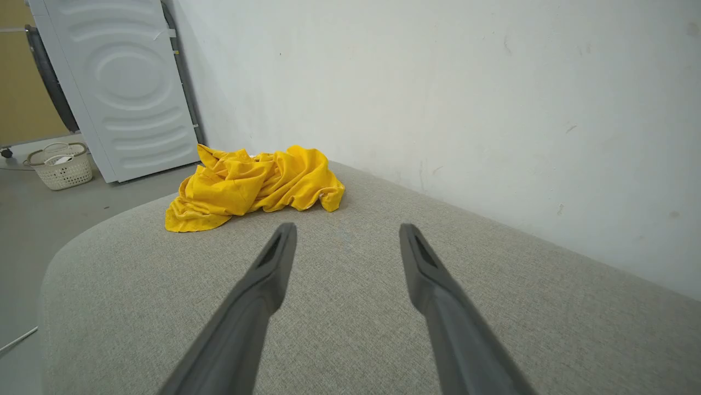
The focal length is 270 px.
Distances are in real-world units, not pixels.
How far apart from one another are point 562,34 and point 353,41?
39.9 centimetres

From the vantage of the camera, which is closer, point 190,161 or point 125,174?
point 125,174

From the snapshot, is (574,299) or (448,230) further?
(448,230)

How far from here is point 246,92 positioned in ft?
3.44

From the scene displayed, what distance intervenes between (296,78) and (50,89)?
1077 millimetres

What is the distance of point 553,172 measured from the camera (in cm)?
41.8

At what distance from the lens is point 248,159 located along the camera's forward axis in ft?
1.35

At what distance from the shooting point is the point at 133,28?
114.0cm

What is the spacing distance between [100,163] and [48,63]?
457mm

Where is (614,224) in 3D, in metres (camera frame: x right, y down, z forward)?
(0.392, 0.043, 0.383)

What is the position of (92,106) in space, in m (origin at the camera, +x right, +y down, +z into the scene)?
(-1.132, -0.395, 1.155)

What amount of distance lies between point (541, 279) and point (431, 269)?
264 mm

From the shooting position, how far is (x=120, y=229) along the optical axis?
388mm

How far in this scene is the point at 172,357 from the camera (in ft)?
0.69

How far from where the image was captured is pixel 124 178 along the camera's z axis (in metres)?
1.37

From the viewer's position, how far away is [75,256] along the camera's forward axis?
349mm

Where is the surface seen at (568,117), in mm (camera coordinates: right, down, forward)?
(318, -113, 382)

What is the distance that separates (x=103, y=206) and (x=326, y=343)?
59.26 inches

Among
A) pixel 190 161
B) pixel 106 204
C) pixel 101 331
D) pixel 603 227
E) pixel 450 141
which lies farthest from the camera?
pixel 190 161

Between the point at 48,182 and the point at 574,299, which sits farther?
the point at 48,182

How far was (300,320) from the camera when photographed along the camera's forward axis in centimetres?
22.7

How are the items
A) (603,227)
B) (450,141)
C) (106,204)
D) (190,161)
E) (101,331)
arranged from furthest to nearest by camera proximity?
(190,161) → (106,204) → (450,141) → (603,227) → (101,331)

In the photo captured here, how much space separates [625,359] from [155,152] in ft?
5.79
